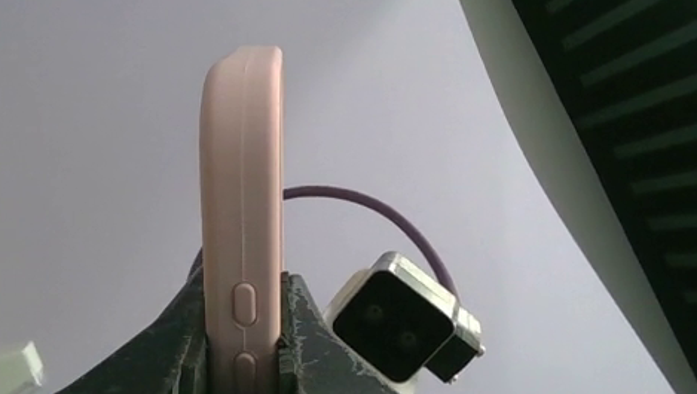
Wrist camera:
Input: Guess how far the spot at pixel (644, 335) is from the lens.
Output: Roughly 104.0 inches.
Input: Judge whether the spot at pixel (415, 133) lies more than 70 inches away from the camera.
Output: No.
Input: What distance is the spot at pixel (660, 85) from the camera at?
Output: Roughly 92.4 inches.
Input: Estimate the camera's range to the spot at pixel (277, 290).
Output: Roughly 4.0 inches.
Input: Distance to the spot at pixel (303, 73) exceeds distance to the spot at pixel (63, 350) by how much?
Output: Roughly 6.3 inches.
Input: How much distance separates the camera from the spot at pixel (9, 76)?
Output: Roughly 31.8 inches.
